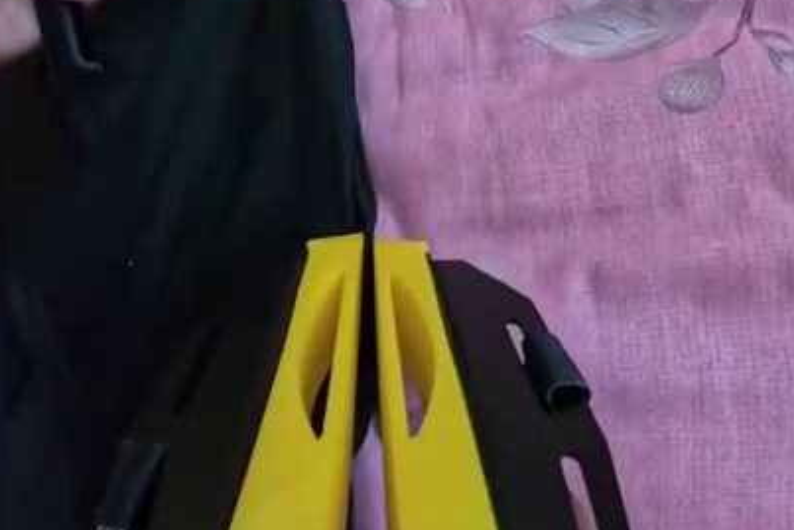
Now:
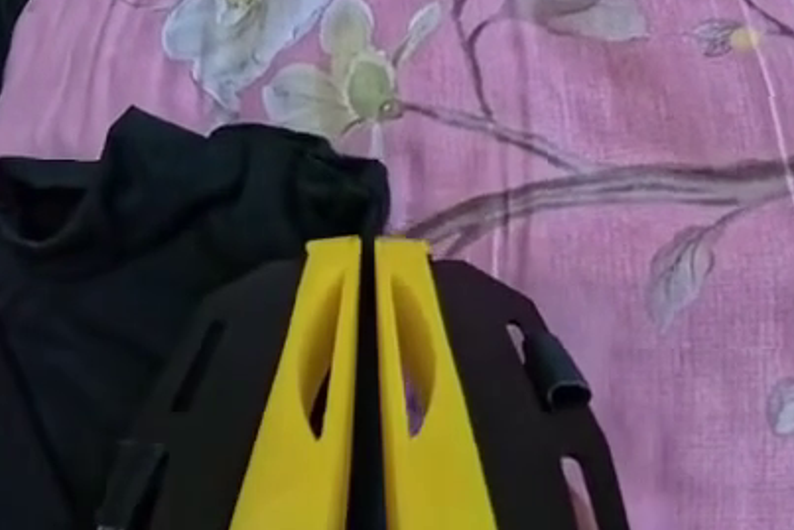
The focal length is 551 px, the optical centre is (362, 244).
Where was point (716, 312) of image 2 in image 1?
out of view
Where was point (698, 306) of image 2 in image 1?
out of view
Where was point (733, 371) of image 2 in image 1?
out of view
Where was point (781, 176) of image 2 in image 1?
out of view
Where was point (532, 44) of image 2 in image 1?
out of view
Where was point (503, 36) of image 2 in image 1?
out of view
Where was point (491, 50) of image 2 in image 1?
out of view
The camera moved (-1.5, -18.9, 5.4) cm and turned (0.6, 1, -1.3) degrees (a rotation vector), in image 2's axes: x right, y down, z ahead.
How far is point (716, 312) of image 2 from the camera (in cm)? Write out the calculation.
Match in image 1: out of view, so can't triangulate
Estimated depth ~ 13.2 cm
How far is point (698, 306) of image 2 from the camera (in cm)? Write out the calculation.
Match in image 1: out of view, so can't triangulate
Estimated depth ~ 13.5 cm
